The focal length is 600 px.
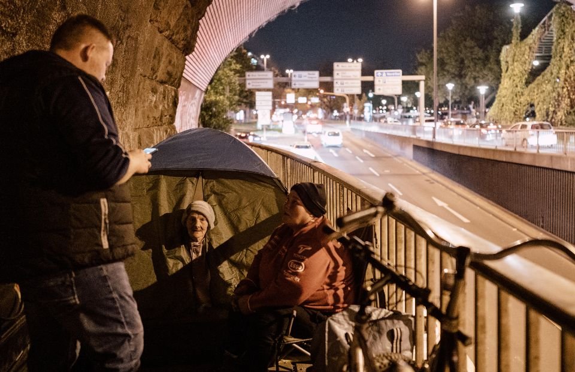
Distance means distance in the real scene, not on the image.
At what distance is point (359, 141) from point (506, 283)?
5905 centimetres

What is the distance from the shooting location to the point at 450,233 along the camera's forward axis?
2924 mm

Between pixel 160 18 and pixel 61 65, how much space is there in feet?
22.7

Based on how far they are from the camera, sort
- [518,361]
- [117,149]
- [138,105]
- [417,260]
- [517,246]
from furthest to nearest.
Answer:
[138,105], [518,361], [417,260], [117,149], [517,246]

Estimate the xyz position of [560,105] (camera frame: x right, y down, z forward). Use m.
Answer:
(15.91, -4.69, 34.91)

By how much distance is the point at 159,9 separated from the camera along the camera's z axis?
8.75 m

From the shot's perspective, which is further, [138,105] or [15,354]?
[138,105]

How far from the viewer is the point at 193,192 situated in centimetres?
579

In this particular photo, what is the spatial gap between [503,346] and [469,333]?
0.68 metres

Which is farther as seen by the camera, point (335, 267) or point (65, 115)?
point (335, 267)

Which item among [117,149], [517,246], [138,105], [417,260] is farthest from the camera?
[138,105]

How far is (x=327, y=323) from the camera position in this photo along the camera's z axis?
9.47ft

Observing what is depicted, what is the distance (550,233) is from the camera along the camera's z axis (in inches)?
773

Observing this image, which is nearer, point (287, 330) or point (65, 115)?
point (65, 115)

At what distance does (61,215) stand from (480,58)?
75113 mm

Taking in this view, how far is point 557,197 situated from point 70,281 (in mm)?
19431

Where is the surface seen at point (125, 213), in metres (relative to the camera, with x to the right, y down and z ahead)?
(-0.70, 0.12, 2.59)

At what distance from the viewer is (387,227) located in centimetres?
416

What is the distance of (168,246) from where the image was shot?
5.48m

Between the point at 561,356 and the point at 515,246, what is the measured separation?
38cm

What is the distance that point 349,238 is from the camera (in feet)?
10.3

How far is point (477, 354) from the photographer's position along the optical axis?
2.66 meters

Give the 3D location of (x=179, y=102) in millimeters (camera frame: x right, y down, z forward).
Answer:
(-2889, -2229, 16125)
